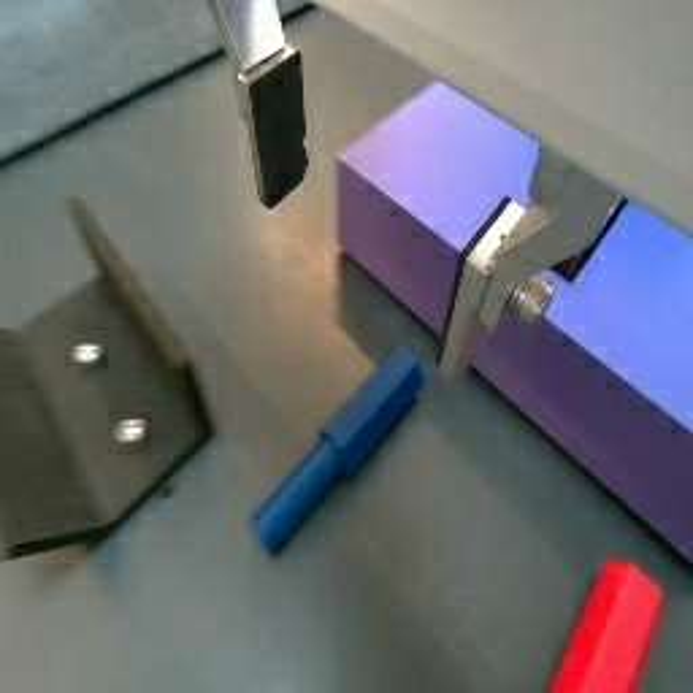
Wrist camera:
sensor-to-spot at pixel (x=171, y=299) distance	26 centimetres
camera depth of the spot at pixel (x=572, y=634)	17 centimetres
the spot at pixel (x=155, y=672) or the spot at pixel (x=133, y=504) in front	The spot at pixel (x=155, y=672)
the spot at pixel (x=621, y=93) camera depth	5 centimetres
the spot at pixel (x=577, y=553) camera distance	19 centimetres
